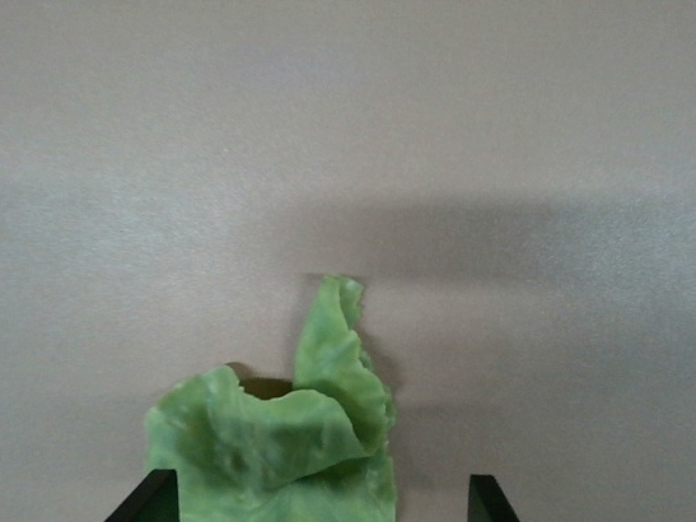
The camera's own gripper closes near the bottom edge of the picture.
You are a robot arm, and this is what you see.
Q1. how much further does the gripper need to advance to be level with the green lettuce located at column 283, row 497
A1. Roughly 1.2 inches ahead of the tips.

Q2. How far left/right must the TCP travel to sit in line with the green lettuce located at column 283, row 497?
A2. From here, 0.7 inches left.

